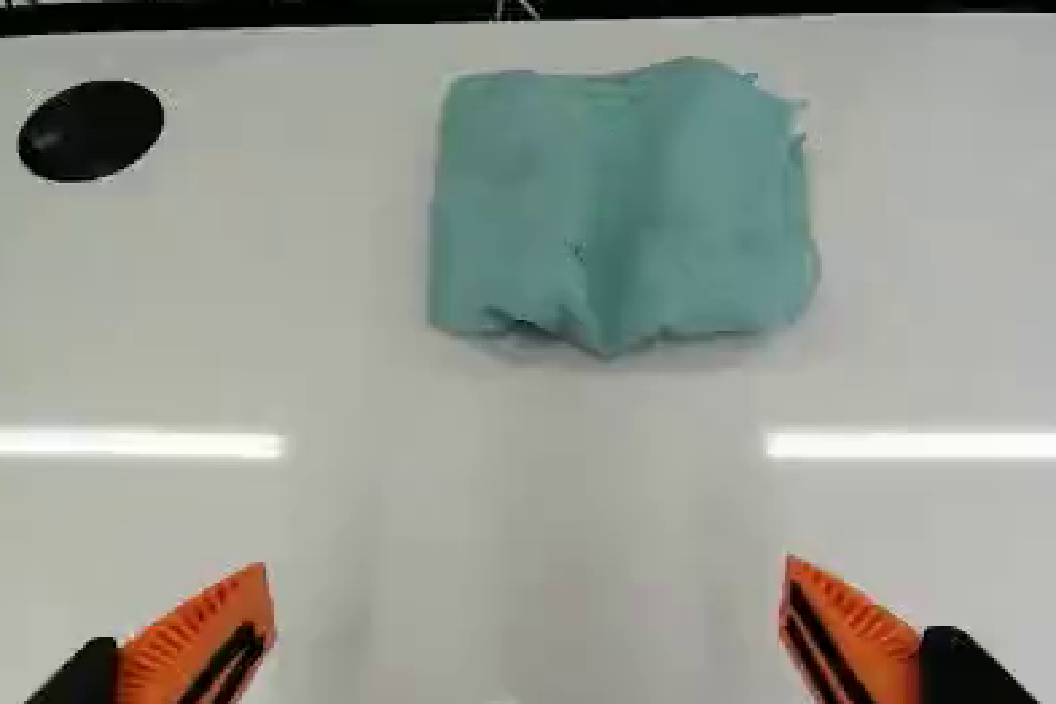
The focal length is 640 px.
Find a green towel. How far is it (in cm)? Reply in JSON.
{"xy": [616, 210], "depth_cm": 34.7}
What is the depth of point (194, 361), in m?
0.332
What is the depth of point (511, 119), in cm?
36.9
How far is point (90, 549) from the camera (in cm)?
28.7
